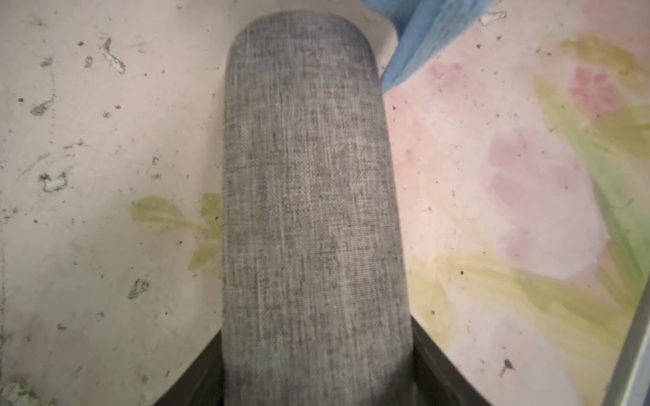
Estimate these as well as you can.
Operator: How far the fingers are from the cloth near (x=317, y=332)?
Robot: 37 mm.
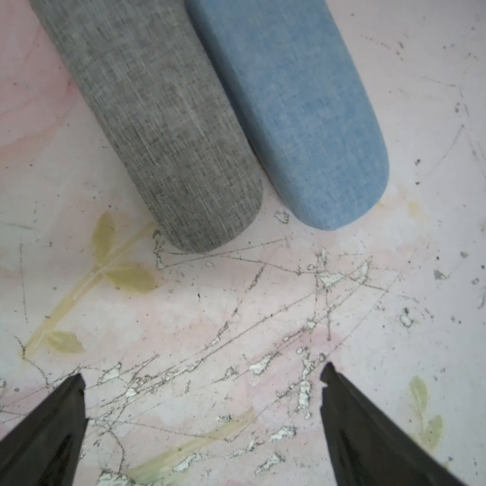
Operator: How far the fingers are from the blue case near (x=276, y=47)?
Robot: 143 mm.
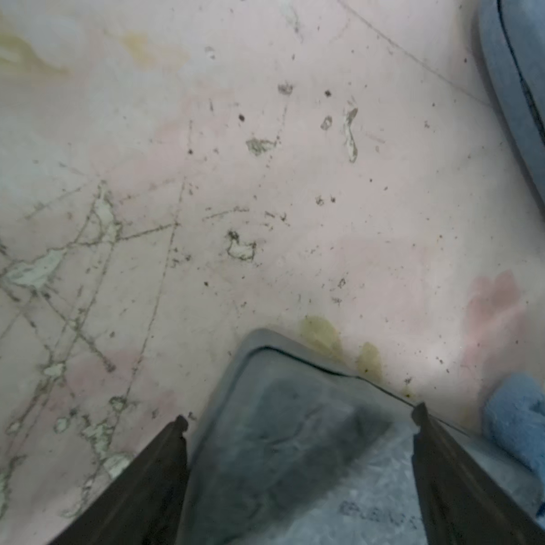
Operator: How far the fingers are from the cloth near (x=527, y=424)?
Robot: 130 mm.
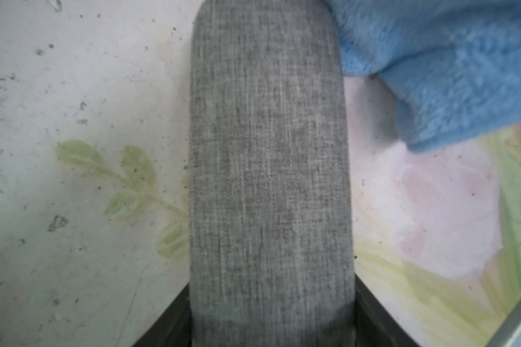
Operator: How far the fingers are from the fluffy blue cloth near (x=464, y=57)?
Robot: 109 mm.
